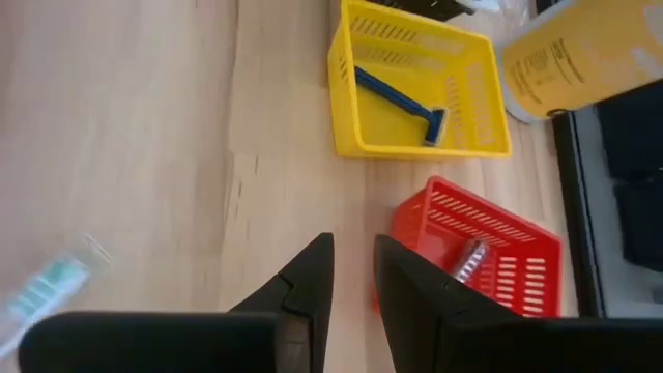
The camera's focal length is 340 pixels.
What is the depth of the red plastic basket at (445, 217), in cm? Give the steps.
Actual size ≈ 15.1 cm
Opposite edges: (402, 203), (557, 285)
Apparent size = √((557 - 402)² + (285 - 203)²) = 175 px
Depth = focal length · actual size / apparent size = 340 · 15.1 / 175 = 29.3 cm
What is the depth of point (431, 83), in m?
0.333
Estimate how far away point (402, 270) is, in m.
0.079
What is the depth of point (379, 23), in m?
0.258
